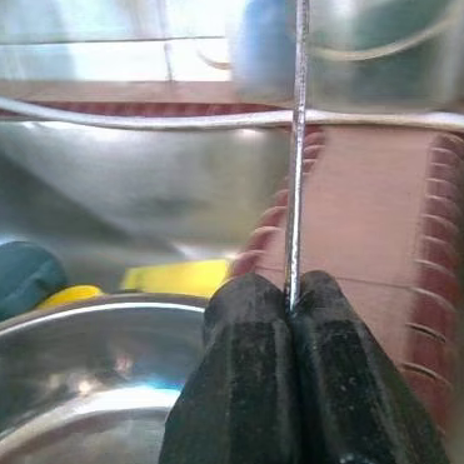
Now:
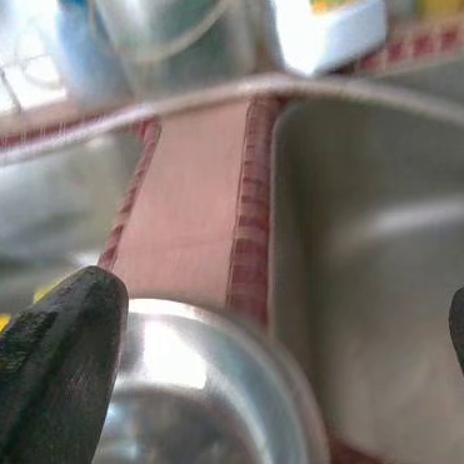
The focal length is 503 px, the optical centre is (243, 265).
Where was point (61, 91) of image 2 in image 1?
[224, 71]
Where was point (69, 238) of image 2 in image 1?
[180, 225]
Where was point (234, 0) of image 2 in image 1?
[457, 19]
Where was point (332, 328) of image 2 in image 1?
[445, 418]
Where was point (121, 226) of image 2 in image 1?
[266, 235]
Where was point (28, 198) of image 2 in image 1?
[153, 171]
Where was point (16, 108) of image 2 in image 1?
[169, 78]
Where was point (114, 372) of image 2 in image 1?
on the gripper
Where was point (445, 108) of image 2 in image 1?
out of view
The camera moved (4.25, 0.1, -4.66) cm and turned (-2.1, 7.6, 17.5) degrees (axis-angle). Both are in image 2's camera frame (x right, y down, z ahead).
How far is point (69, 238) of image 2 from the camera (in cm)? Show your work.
In image 1: (180, 225)
Lens distortion: small
Corrected for the turn = (180, 225) rotated by (2.1, -7.6, -17.5) degrees = (99, 237)
Parallax in x = 99 - 69 = 30 px
Pixels from centre = 99 - 243 = -144 px
Depth = (focal length * move right - pixels from centre * move ahead) / parallax = (503 * 4.25 - (-144) * (-4.66)) / 30 = (2137.75 - 671.04) / 30 = 1466.71 / 30 = 48.9 cm
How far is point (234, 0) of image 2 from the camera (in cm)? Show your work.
In image 1: (457, 19)
Lens distortion: small
Corrected for the turn = (457, 19) rotated by (2.1, -7.6, -17.5) degrees = (303, -37)
Parallax in x = 303 - 234 = 69 px
Pixels from centre = 303 - 243 = 60 px
Depth = (focal length * move right - pixels from centre * move ahead) / parallax = (503 * 4.25 - 60 * (-4.66)) / 69 = (2137.75 - (-279.6)) / 69 = 2417.35 / 69 = 35.0 cm
